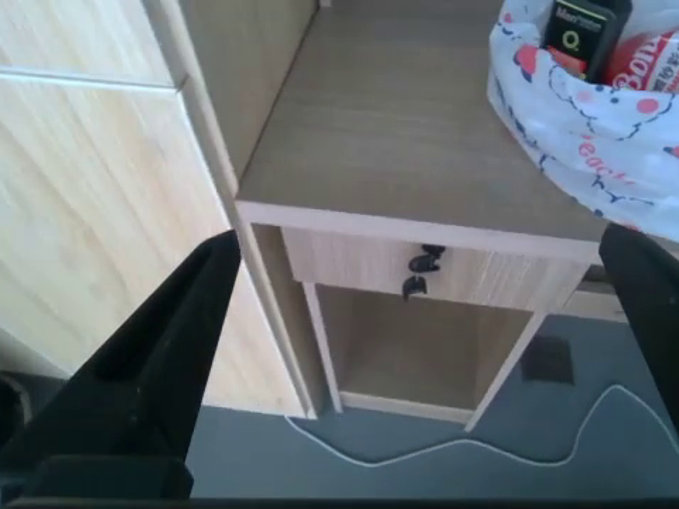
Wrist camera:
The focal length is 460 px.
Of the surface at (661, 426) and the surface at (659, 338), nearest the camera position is the surface at (659, 338).
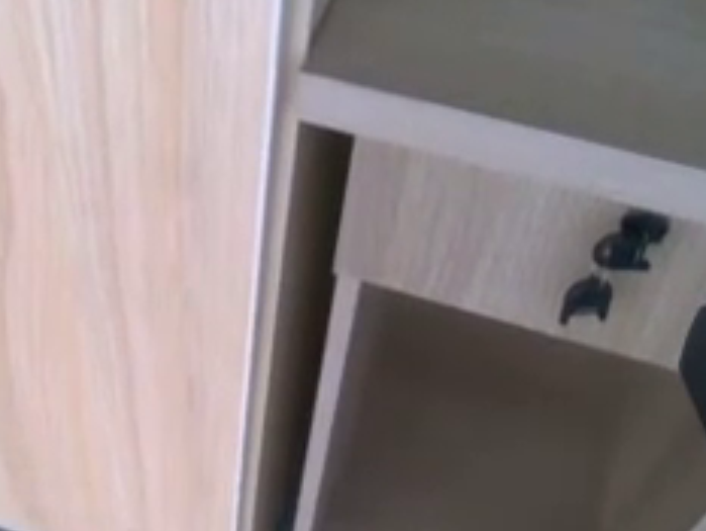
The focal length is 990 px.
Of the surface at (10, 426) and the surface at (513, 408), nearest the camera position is the surface at (10, 426).
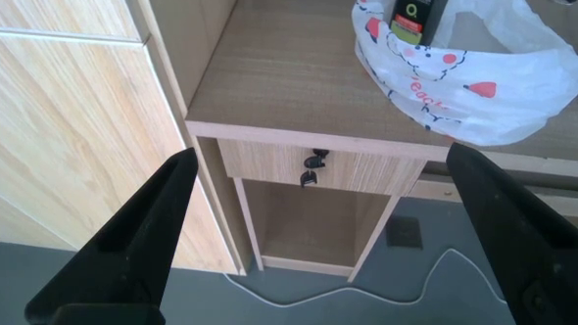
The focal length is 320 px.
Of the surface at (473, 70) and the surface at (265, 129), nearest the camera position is the surface at (473, 70).
